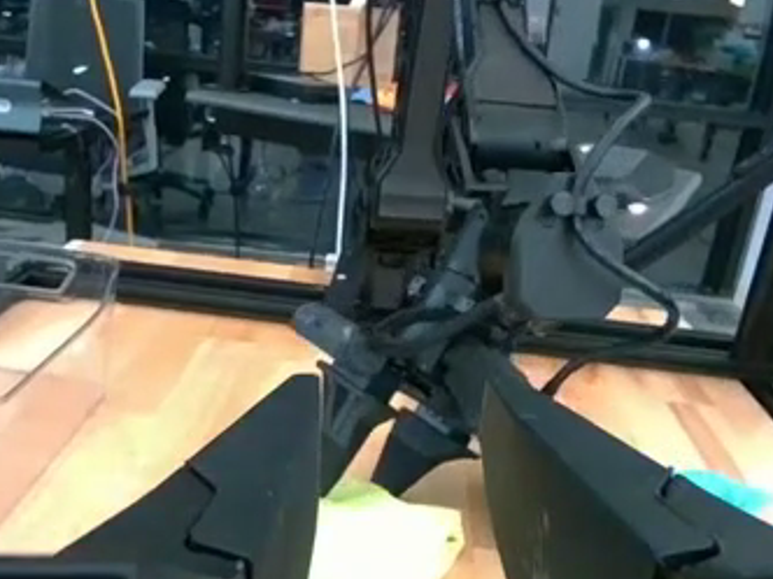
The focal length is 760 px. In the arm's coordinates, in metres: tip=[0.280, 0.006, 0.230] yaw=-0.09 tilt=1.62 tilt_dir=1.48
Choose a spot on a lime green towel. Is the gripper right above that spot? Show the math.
Lime green towel: at (387, 549)
Going straight down, the gripper lands: below the image
Gap right in the image ≈ 0.044 m
Gap up in the image ≈ 0.284 m
Image right, in the arm's axes = (cos(yaw), sin(yaw)) = (cos(-0.09), sin(-0.09)) = (0.996, -0.090)
Image up, in the arm's axes = (-sin(yaw), cos(yaw)) = (0.090, 0.996)
Move = gap right × image right + gap up × image up = 0.044 × (0.996, -0.090) + 0.284 × (0.090, 0.996) = (0.069, 0.279) m
Goal = tip + move = (0.280, 0.006) + (0.069, 0.279) = (0.349, 0.285) m
Length of the move = √(0.069² + 0.279²) = 0.287 m
Lined up (within 0.02 m)? 0.287 ≥ 0.02, so no
